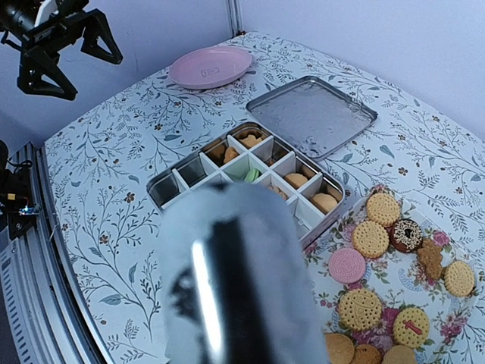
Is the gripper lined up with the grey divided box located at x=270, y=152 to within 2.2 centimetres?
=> No
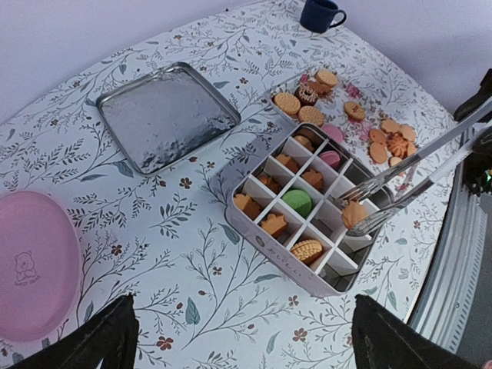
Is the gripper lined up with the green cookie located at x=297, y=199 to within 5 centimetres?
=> No
